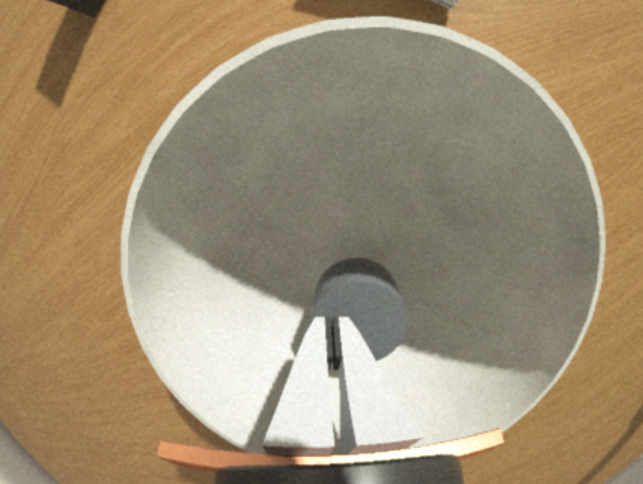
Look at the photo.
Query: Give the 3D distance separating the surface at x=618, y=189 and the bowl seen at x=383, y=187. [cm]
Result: 16.8
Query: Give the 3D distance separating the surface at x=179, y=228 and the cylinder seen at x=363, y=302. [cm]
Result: 7.7
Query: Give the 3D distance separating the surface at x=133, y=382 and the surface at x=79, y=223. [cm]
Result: 13.7
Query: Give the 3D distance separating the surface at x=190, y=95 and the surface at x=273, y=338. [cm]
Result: 11.7
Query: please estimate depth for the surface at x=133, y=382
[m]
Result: 0.194
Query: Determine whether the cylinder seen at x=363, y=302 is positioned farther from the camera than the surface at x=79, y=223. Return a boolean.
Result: False
